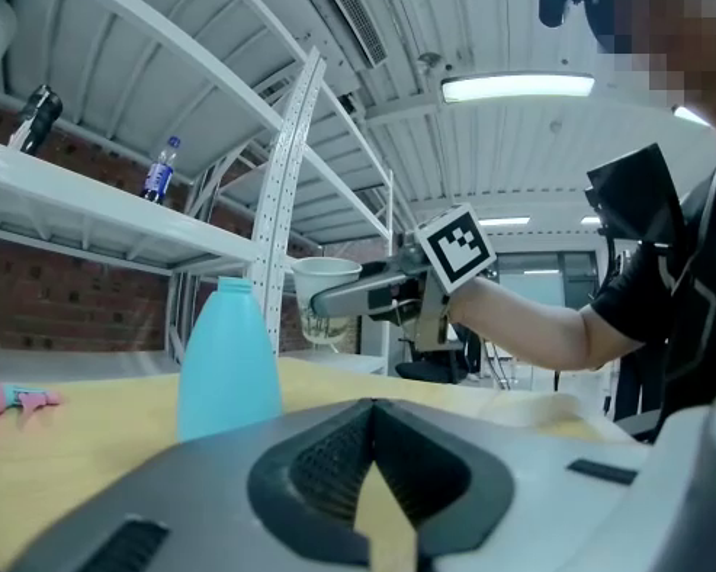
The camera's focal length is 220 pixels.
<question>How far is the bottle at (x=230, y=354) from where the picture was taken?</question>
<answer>0.134 metres</answer>
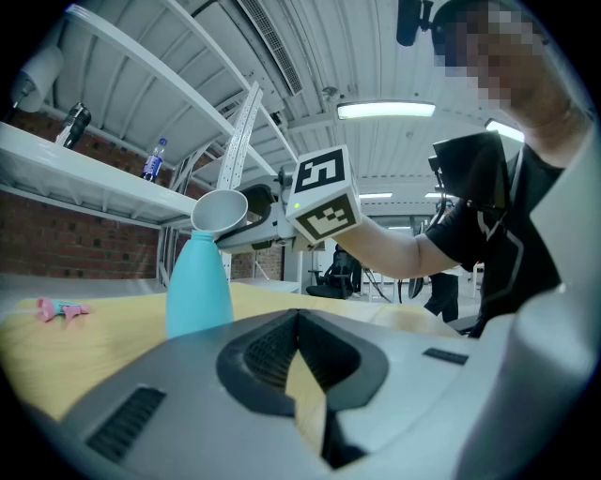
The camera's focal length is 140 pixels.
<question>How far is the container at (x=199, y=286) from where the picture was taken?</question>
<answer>0.124 metres</answer>
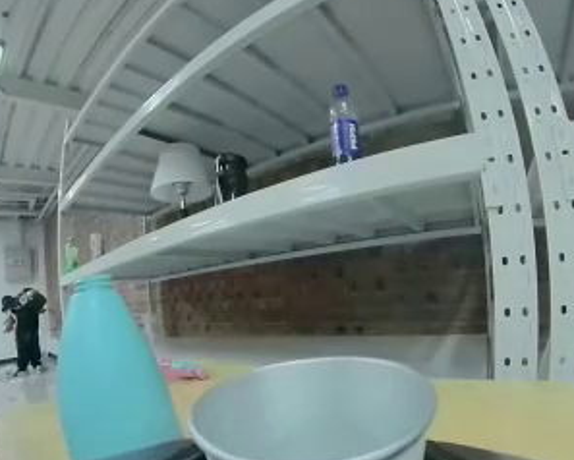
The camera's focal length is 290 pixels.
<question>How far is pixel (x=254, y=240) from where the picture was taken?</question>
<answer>0.799 metres</answer>
